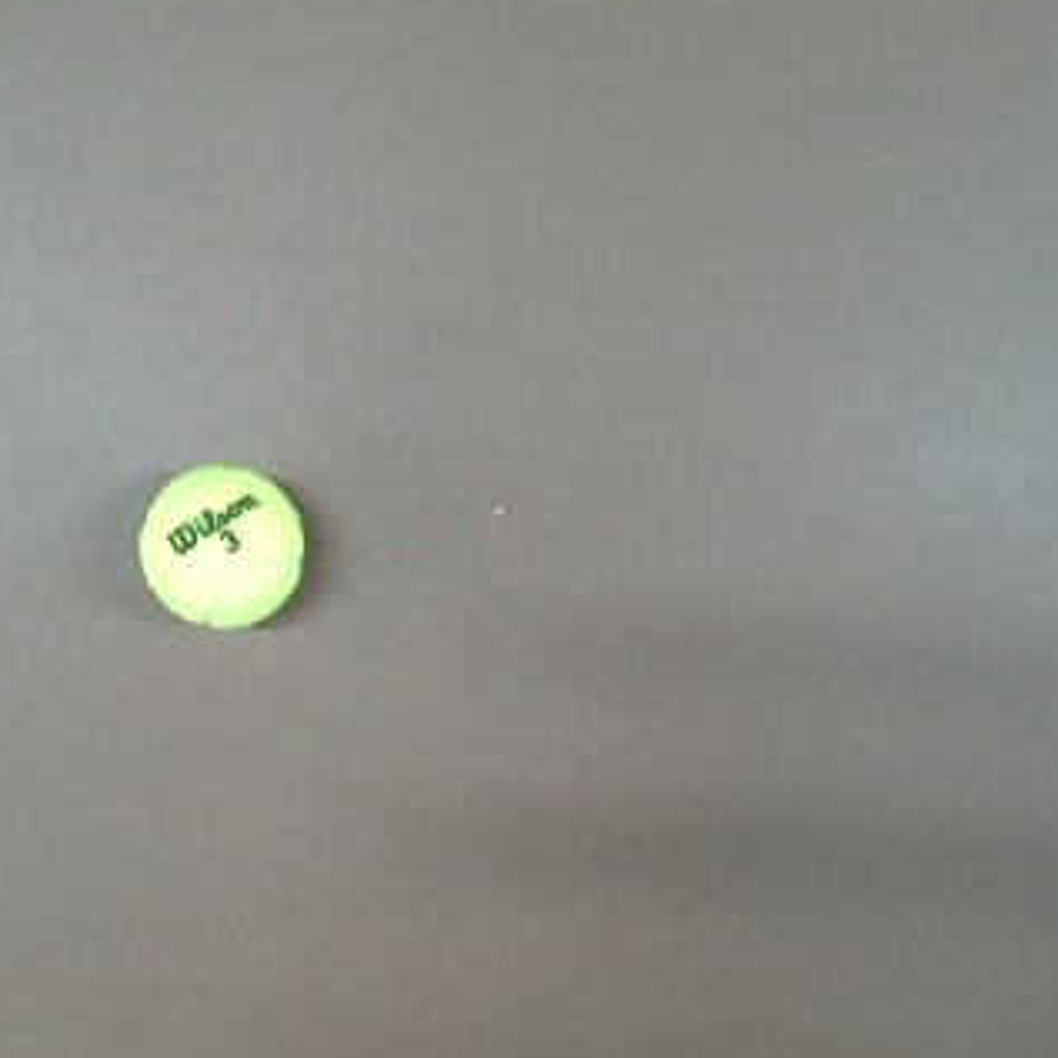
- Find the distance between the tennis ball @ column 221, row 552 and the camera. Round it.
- roughly 53 centimeters
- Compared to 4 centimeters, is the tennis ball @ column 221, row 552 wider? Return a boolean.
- true
